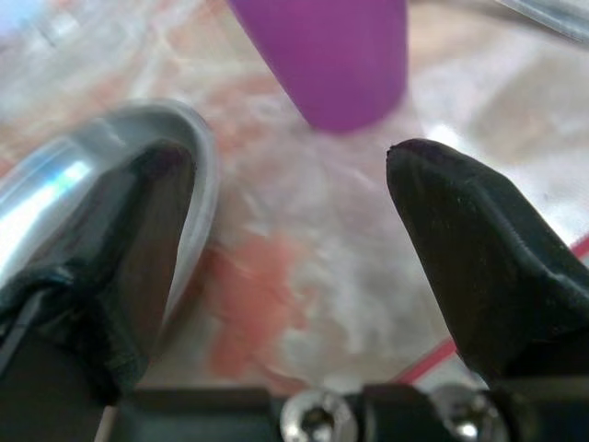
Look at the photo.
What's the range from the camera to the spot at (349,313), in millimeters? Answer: approx. 126mm
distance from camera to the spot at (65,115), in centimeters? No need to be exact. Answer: approx. 35cm
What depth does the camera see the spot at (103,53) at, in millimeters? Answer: approx. 409mm
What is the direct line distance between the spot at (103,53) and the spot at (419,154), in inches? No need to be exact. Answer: approx. 17in
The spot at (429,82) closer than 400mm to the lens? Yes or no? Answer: yes
